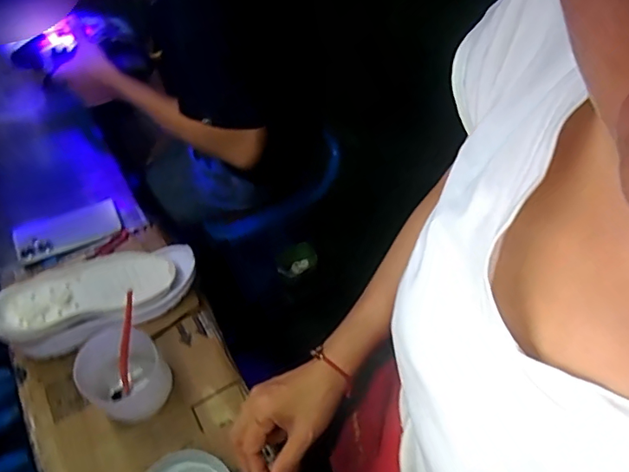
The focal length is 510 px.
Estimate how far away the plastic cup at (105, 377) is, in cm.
63.4
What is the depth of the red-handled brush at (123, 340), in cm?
62.4
